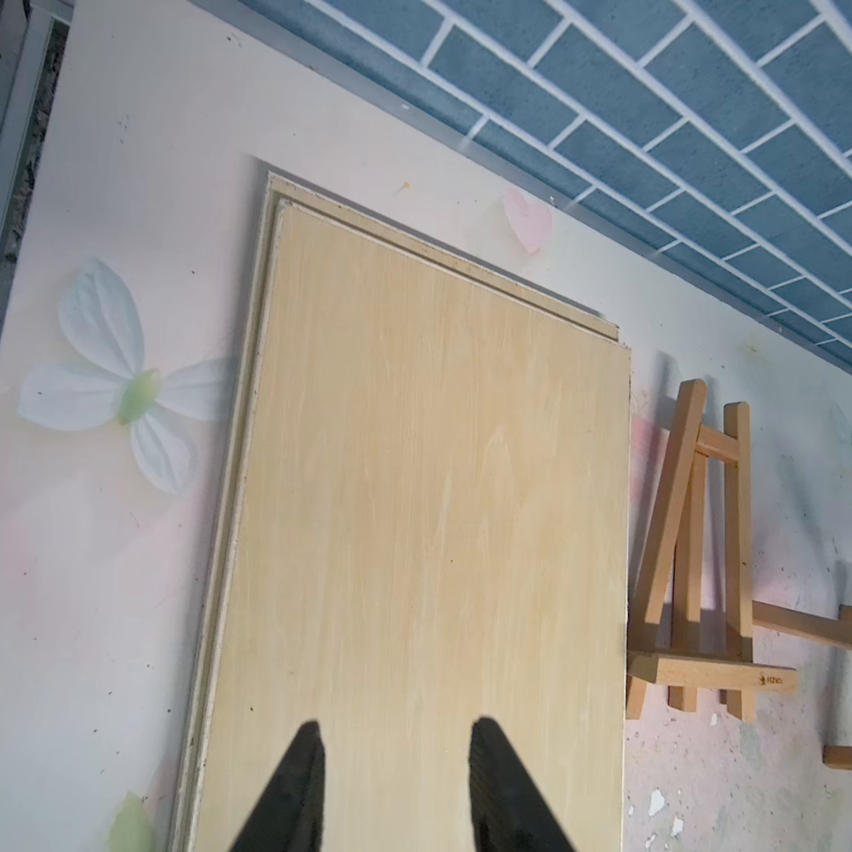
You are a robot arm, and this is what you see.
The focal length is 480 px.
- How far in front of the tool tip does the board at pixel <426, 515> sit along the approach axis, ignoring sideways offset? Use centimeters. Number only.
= 19.6
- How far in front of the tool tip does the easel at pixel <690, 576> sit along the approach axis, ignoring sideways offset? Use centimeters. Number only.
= 27.6
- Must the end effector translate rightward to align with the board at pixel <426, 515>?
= Yes.
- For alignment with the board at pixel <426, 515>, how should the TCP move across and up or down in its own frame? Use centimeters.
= 1.8 to the right, 8.3 down
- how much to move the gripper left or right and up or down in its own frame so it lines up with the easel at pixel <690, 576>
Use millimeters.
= 265 to the right, 197 down
